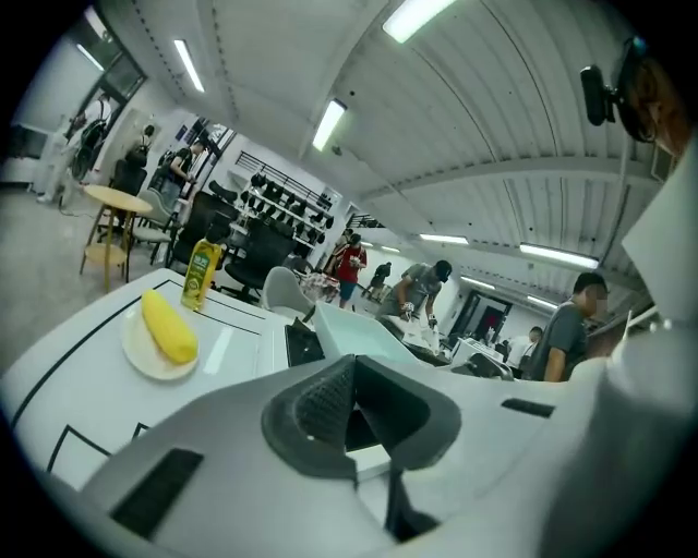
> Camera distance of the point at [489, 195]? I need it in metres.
1.79 metres
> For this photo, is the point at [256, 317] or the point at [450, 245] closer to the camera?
the point at [256, 317]
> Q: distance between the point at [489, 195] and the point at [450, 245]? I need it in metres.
2.04 metres
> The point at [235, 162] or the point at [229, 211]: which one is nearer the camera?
the point at [229, 211]
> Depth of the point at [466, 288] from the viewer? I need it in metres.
4.42 metres
